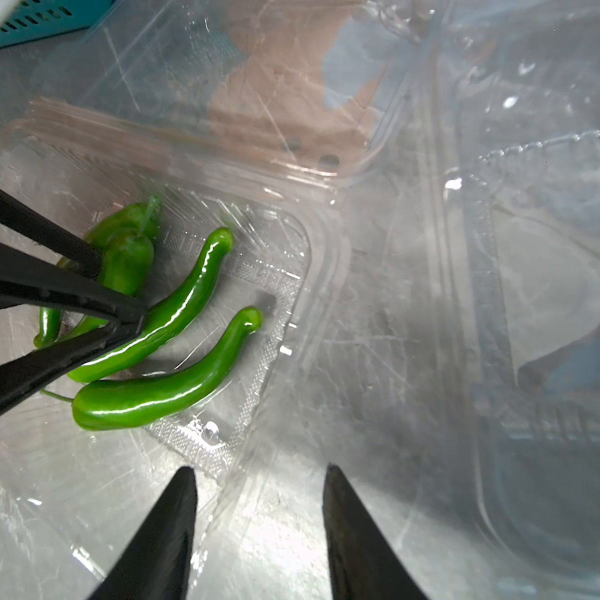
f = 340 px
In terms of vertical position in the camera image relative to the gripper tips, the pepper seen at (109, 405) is further up.
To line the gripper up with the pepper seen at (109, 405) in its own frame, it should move 7 cm to the left and 3 cm down.
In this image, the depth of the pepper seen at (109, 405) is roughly 16 cm.
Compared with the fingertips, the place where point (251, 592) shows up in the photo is lower.
